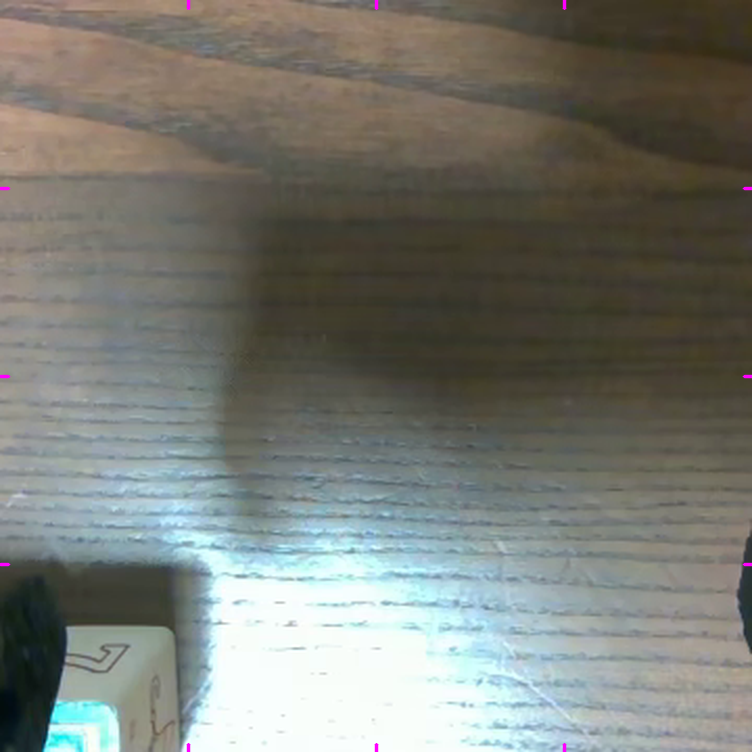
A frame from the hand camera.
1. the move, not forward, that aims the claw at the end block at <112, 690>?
Left by 0.050m; down by 0.032m.
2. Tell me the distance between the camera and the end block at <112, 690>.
About 0.122m.
